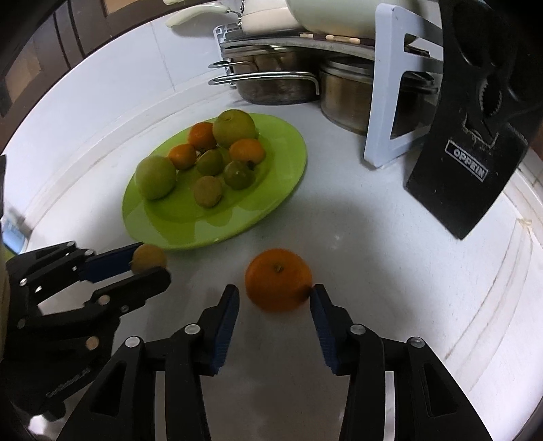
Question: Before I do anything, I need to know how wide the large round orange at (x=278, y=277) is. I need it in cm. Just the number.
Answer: 4.0

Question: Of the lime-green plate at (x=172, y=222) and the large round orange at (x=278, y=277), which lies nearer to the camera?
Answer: large round orange

